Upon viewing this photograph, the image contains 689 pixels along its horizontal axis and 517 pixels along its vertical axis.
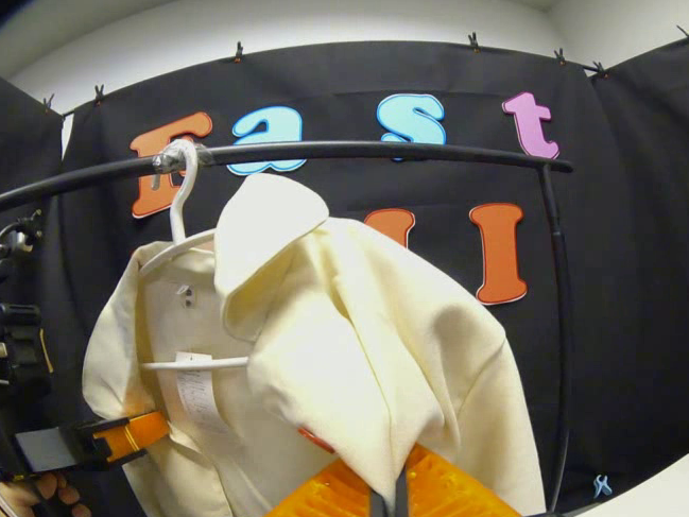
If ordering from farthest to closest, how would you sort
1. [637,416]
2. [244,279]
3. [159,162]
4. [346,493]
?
[637,416] > [159,162] > [244,279] > [346,493]

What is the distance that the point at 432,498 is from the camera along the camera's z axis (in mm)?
78

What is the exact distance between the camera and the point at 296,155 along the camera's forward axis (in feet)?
0.935

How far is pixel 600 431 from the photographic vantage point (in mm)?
803

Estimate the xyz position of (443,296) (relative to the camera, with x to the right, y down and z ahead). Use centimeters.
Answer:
(4.8, 2.1, 15.8)

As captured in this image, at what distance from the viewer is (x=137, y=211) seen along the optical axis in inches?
34.36

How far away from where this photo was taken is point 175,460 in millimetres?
212

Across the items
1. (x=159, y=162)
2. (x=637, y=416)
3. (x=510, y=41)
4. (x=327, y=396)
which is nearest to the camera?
(x=327, y=396)

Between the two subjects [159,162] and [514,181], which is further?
[514,181]

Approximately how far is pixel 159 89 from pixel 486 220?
3.960 feet

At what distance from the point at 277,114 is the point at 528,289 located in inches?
36.75

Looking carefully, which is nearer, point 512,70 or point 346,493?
point 346,493

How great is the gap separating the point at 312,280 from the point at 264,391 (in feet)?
0.207

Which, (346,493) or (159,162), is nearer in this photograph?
(346,493)

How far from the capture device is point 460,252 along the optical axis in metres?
0.873

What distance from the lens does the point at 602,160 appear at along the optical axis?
2.856ft

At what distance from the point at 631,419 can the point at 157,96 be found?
2199 millimetres

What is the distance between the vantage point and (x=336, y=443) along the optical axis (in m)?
0.105

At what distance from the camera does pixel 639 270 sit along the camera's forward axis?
831 mm

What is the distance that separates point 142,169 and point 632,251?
128.3cm

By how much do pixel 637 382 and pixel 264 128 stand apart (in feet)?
5.211

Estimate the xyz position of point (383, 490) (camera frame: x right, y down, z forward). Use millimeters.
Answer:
(11, 86, 86)

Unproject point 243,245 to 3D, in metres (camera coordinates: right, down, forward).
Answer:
(-0.047, -0.007, 0.154)
